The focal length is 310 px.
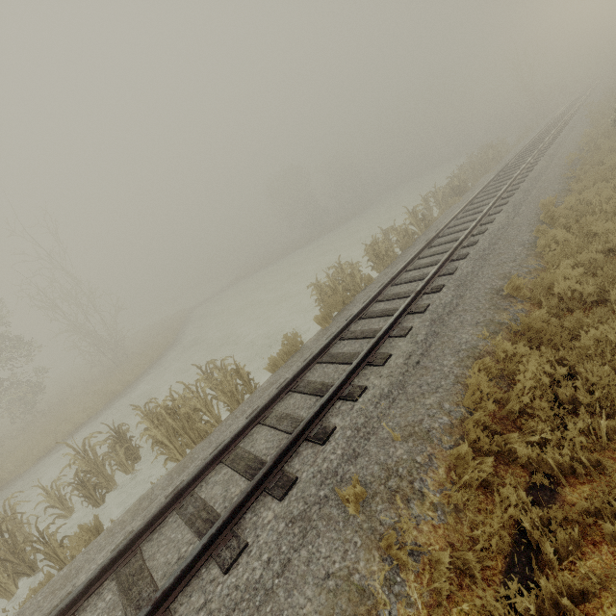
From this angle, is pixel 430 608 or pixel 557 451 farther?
pixel 557 451

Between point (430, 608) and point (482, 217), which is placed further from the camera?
point (482, 217)

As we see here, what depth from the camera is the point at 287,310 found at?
17.7 meters

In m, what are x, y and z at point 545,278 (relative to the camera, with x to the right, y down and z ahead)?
(4.70, -0.58, 6.10)

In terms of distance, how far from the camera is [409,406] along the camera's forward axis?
16.2ft

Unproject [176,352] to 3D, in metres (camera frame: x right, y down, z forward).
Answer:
(-9.15, 3.12, 21.45)

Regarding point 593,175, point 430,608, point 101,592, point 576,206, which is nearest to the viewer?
point 430,608

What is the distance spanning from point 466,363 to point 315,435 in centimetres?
283

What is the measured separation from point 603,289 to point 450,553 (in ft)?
17.5

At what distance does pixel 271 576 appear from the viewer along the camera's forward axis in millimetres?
3535

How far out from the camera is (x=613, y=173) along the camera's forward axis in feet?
32.9

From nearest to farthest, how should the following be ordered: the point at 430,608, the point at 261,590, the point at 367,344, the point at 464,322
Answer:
the point at 430,608, the point at 261,590, the point at 464,322, the point at 367,344

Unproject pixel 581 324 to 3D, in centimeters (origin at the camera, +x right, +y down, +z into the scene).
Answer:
(436, 27, 490)

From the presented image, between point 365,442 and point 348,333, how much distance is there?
366cm

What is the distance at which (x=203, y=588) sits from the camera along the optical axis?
369cm

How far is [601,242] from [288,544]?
343 inches

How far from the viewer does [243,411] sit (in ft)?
24.7

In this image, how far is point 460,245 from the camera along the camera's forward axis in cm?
988

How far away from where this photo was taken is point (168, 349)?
23.7m

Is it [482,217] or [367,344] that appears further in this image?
[482,217]

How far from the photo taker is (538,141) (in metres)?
21.7
